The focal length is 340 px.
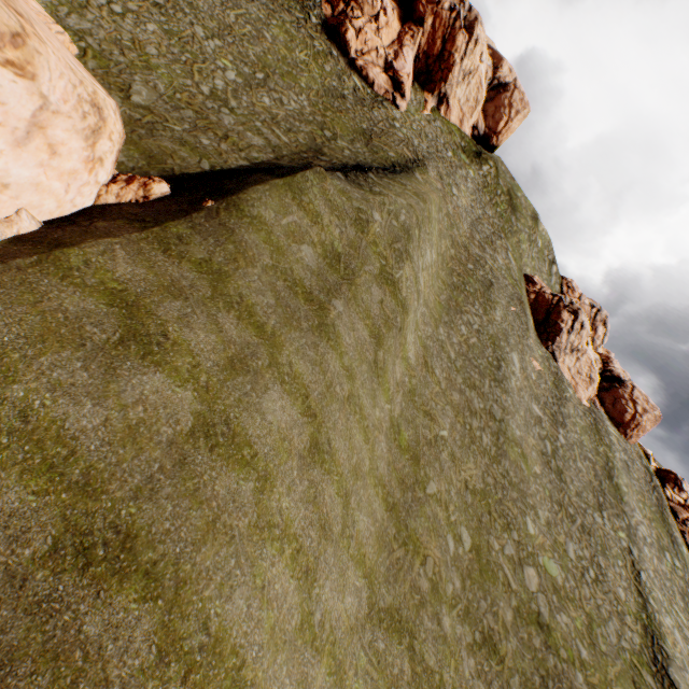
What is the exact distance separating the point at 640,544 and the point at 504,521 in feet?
61.8

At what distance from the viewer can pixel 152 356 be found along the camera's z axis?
9289mm

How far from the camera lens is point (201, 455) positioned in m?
9.13

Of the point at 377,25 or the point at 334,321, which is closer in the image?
the point at 334,321

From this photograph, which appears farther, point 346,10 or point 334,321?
point 346,10

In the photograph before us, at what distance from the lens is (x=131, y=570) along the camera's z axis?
7273mm

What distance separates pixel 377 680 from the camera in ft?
39.8

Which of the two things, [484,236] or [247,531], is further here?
[484,236]

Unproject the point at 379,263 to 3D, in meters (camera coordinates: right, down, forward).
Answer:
(1.98, -4.60, 19.48)

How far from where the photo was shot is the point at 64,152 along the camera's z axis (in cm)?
1109

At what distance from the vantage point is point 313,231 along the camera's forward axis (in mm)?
16656

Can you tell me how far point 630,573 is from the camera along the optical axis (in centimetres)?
2662

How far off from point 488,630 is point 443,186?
128ft

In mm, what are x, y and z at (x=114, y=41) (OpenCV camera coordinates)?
(-14636, -19298, 21938)

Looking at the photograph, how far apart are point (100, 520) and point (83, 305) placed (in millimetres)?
5312

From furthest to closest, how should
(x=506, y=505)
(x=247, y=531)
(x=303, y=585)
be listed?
(x=506, y=505) > (x=303, y=585) > (x=247, y=531)

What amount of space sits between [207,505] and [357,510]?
22.8 feet

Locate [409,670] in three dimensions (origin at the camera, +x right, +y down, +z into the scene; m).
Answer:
(2.50, 12.51, 13.23)

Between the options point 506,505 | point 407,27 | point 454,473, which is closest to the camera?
point 454,473

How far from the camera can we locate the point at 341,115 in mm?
34156

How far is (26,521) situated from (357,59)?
49.4m

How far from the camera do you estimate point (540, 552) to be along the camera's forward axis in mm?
22203

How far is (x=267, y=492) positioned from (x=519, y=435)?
2375 cm
